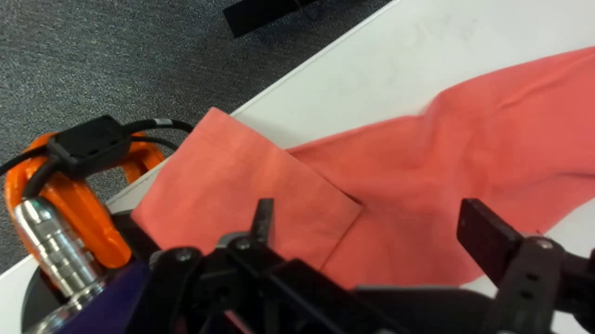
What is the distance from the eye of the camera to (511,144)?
188 mm

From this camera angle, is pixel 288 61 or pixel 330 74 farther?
pixel 288 61

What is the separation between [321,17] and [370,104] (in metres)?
0.829

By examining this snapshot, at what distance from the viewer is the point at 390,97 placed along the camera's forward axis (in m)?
0.206

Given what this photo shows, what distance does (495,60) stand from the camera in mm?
202

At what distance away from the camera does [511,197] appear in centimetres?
19.4

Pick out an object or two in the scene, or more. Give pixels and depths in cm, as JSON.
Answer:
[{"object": "bench", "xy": [367, 87], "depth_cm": 20.5}, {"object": "sweatshirt", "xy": [418, 158], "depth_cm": 19.3}]

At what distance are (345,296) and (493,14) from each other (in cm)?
19.4

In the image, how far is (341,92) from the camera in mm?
206

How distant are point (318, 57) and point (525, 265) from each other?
0.151 metres

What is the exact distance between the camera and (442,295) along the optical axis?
3.70 inches

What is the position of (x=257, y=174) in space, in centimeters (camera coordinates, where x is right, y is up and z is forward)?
(-2.3, -0.4, 19.3)

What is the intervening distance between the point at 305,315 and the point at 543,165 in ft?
0.567

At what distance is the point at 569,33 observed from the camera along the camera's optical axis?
0.199 m

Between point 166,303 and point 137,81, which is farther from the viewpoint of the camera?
point 137,81

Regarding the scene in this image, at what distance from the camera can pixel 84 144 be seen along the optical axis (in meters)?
0.182

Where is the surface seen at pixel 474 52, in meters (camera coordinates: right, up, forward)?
(0.103, 0.068, 0.201)

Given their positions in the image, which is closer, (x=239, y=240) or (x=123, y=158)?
(x=239, y=240)
